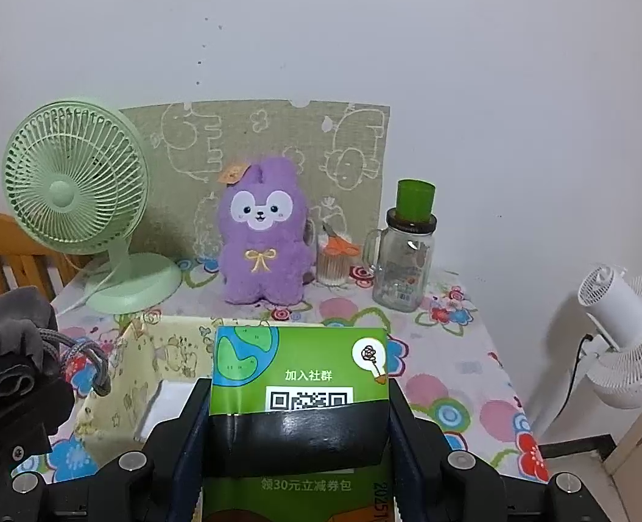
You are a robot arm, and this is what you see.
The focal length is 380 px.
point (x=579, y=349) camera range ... 58 cm
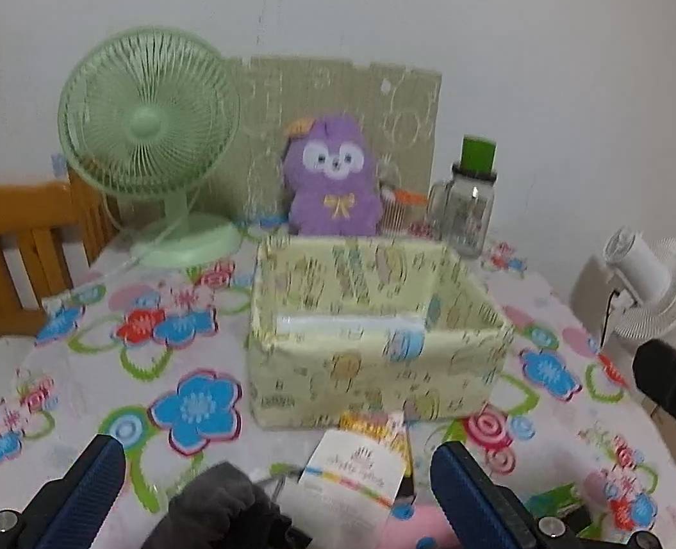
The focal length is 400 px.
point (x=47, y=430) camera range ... 26 cm
